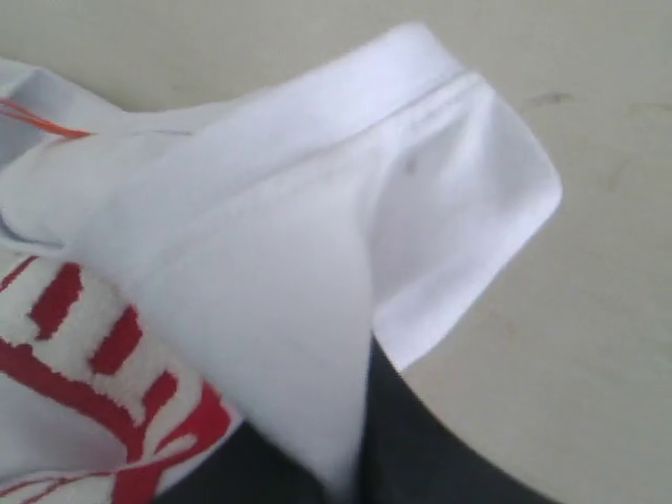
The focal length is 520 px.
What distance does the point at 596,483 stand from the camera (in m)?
0.158

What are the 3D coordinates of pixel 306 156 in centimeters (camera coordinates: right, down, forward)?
(-1.0, -2.5, 17.7)

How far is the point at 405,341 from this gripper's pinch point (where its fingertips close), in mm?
54

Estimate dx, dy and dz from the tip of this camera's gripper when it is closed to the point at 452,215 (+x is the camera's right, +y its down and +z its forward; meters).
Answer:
(0.037, -0.039, 0.051)

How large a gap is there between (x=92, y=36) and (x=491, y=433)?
0.769 ft

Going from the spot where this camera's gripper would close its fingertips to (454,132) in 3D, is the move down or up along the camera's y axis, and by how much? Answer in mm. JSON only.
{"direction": "up", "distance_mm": 66}

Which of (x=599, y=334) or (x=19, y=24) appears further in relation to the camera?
(x=19, y=24)

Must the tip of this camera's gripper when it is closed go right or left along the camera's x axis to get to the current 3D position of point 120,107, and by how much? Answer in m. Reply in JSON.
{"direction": "left", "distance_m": 0.097}

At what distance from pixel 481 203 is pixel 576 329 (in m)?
0.048

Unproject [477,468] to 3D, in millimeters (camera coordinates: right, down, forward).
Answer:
(18, 30, 66)

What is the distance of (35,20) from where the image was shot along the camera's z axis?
254 millimetres

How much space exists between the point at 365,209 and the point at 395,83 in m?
0.045

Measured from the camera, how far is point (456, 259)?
170 millimetres

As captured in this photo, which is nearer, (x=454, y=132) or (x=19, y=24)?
(x=454, y=132)

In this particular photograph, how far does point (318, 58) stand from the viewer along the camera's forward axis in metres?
0.194

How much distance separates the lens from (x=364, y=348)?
0.347ft

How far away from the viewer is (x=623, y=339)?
0.155 meters

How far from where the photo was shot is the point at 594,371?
6.23 inches

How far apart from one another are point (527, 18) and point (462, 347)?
0.355ft

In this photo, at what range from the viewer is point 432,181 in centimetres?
17.3

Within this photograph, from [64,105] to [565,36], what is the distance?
19.5 cm

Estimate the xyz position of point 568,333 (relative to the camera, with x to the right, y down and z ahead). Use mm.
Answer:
(72, 32, 161)

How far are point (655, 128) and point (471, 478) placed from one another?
0.132m

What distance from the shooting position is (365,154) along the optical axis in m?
0.175

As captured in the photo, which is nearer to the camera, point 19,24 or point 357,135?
point 357,135
